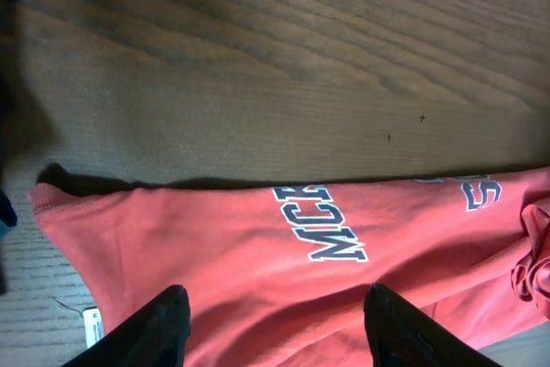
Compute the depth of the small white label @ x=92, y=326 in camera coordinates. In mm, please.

209 mm.

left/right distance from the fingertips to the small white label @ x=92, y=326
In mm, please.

Left: 118 mm.

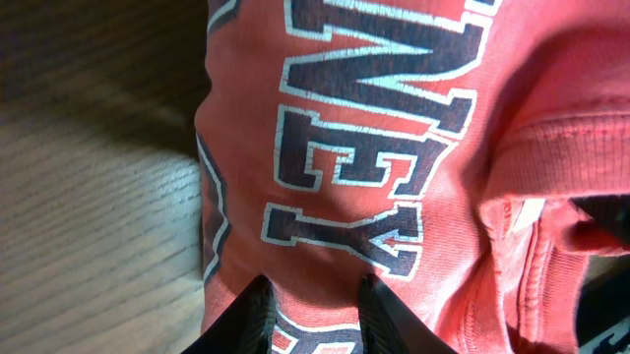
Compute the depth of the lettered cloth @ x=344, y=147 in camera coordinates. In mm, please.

75 mm.

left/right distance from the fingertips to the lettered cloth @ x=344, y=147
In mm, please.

Right: 7 mm.

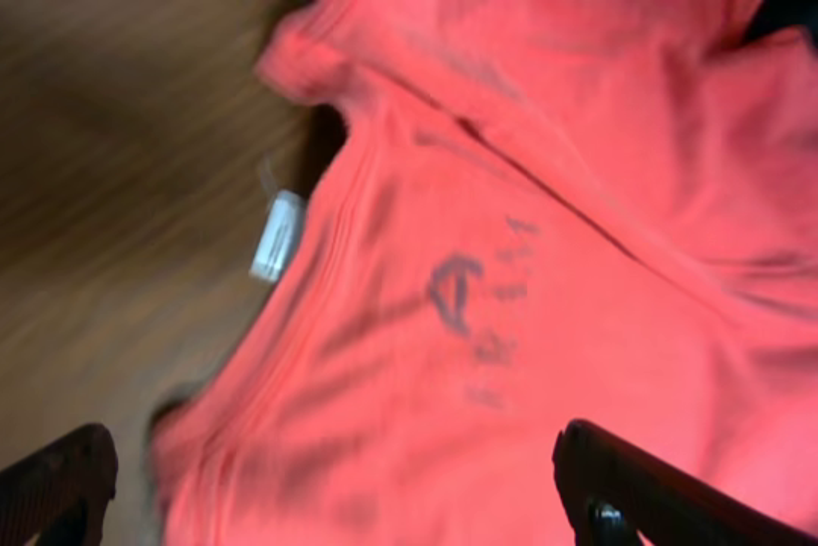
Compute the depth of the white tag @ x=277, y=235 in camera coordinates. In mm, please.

203 mm.

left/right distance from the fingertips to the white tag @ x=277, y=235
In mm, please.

Left: 24 mm.

